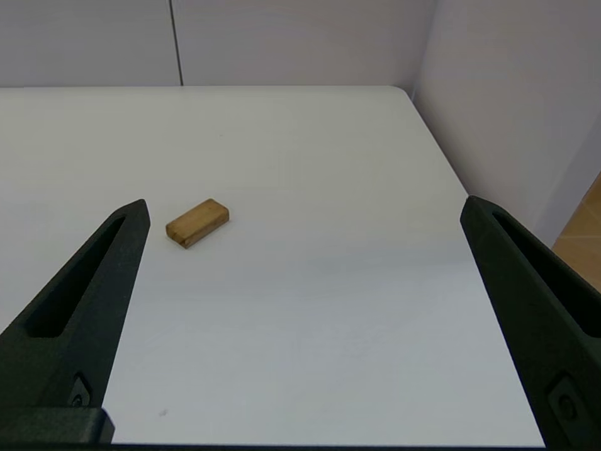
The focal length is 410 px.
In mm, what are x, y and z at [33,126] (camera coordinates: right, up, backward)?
(-386, 144, -554)

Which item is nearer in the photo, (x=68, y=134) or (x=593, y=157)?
(x=593, y=157)

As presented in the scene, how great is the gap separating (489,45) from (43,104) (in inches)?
24.86

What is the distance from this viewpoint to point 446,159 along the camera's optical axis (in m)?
0.584

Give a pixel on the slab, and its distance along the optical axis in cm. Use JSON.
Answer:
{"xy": [197, 223], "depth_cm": 38.6}

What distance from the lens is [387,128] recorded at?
590mm

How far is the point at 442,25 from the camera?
0.605m

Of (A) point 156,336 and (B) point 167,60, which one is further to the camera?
(B) point 167,60

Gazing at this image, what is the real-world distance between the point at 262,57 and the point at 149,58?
0.181 m

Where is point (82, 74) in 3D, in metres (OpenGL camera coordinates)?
(-0.361, 0.251, -0.643)

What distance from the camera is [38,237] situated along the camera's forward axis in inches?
14.92

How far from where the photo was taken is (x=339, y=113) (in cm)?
62.1

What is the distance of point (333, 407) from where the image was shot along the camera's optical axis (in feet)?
0.880

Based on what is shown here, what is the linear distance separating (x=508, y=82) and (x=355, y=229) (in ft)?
0.737

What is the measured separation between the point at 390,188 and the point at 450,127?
0.571ft

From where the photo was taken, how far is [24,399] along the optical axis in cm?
6.0

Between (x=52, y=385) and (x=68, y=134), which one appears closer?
(x=52, y=385)

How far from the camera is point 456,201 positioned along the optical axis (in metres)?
0.459
